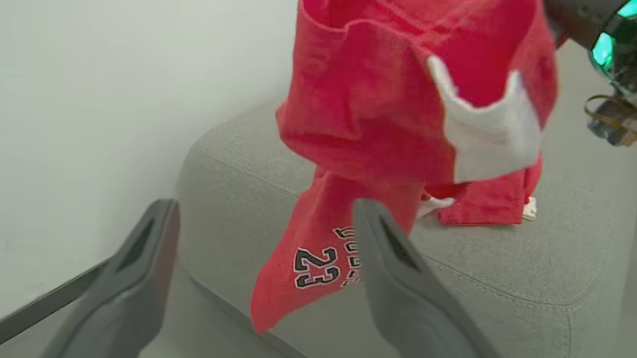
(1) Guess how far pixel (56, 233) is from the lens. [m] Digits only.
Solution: 0.715
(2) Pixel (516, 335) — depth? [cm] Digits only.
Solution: 42.3
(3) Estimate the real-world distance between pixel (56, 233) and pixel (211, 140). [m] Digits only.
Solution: 0.341
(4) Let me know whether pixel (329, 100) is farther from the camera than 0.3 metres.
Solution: no
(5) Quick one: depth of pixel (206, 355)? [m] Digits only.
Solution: 0.727
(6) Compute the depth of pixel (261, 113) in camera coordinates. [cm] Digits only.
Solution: 68.6
